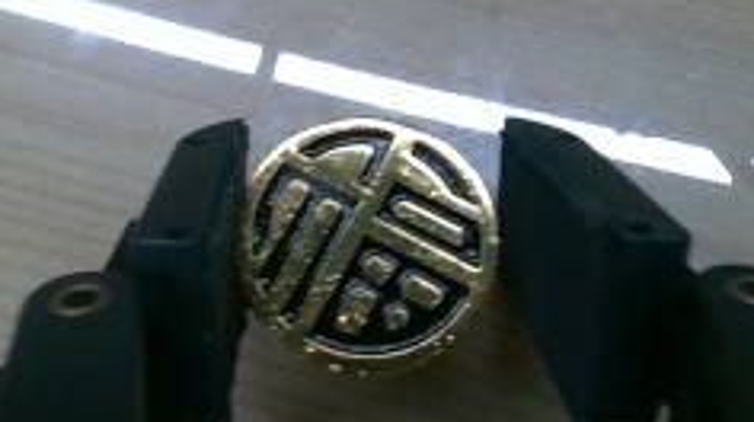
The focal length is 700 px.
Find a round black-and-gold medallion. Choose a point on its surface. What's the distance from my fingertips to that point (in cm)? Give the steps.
Where the fingertips would meet: pixel (370, 164), depth ≈ 11.2 cm
Round black-and-gold medallion: pixel (365, 257), depth ≈ 8.6 cm
Ahead = object depth − fingertip depth = 8.6 − 11.2 = -2.6 cm
Right of the fingertips ≈ -0.3 cm
Down from the fingertips ≈ 1.0 cm
Distance = √(ahead² + right² + down²) = √((-2.6)² + (-0.3)² + 1.0²) = 2.8 cm
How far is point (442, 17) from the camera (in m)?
0.131
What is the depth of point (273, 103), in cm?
12.7
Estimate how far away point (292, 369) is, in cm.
11.0
